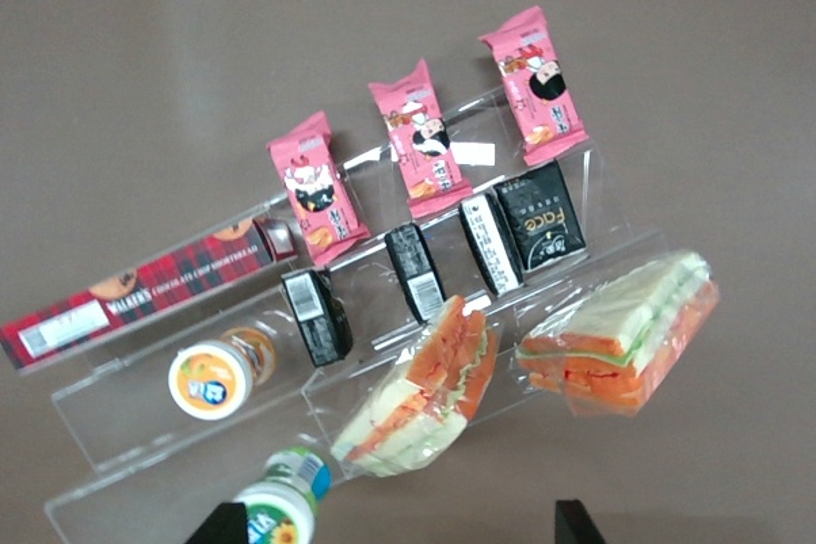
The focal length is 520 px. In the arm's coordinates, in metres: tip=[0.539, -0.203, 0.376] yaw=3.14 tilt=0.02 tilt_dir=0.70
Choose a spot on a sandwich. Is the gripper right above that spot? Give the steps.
Sandwich: at (420, 407)
Spot straight below the gripper: (427, 387)
Offset right in the image: about -0.004 m
Offset up in the image: about -0.011 m
Image right, in the arm's axes = (cos(yaw), sin(yaw)) = (cos(3.14), sin(3.14)) = (-1.000, 0.002)
Image up, in the arm's axes = (-sin(yaw), cos(yaw)) = (-0.002, -1.000)
Move = offset right * image right + offset up * image up = -0.004 * (-1.000, 0.002) + (-0.011) * (-0.002, -1.000) = (0.004, 0.011) m
Goal = tip + move = (0.539, -0.203) + (0.004, 0.011) = (0.543, -0.192) m
Distance to move = sqrt(0.004^2 + 0.011^2) = 0.012 m
Lined up (within 0.02 m)? 0.012 < 0.02, so yes
